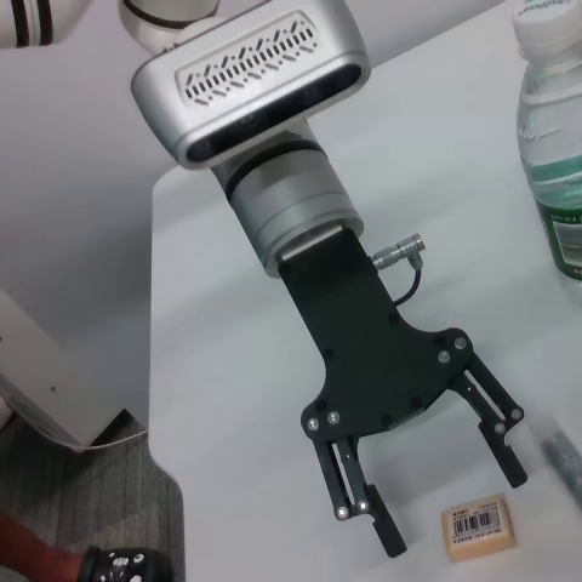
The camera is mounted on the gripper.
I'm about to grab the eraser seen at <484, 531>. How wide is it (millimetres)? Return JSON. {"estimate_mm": 33}
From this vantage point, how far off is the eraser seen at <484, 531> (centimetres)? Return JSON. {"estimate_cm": 34.4}
